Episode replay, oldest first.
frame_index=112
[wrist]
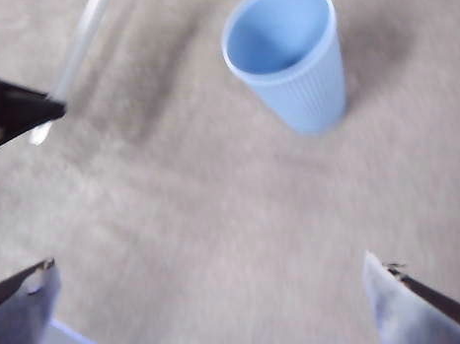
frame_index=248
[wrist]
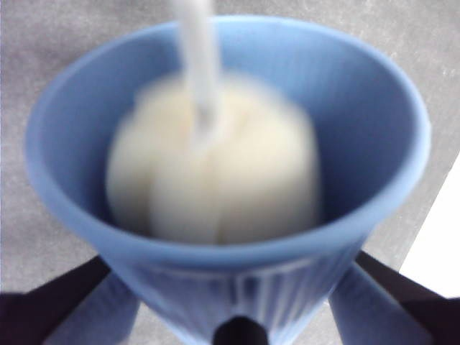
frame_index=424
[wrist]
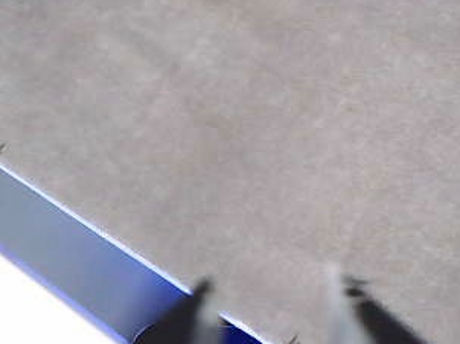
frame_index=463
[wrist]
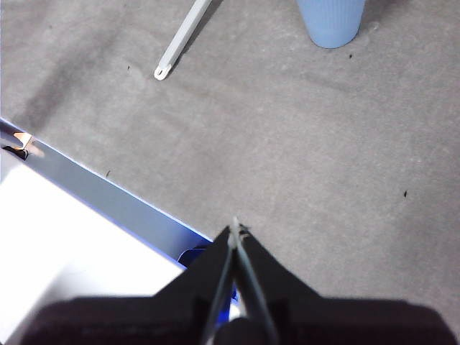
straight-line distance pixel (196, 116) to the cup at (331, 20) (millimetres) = 188
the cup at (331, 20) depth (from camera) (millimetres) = 321
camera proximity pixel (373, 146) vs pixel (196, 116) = pixel (373, 146)
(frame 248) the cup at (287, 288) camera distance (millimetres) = 67
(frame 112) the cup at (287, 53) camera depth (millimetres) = 389
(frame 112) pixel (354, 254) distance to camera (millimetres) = 348
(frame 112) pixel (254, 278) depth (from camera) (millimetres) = 372
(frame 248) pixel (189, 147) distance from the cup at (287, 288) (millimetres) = 60
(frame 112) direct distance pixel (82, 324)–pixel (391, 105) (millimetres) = 347
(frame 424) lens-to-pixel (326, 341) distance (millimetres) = 337
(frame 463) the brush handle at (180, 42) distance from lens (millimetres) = 442
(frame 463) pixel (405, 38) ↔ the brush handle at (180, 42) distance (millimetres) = 276
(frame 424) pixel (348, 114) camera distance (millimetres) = 368
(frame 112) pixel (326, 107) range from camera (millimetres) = 354
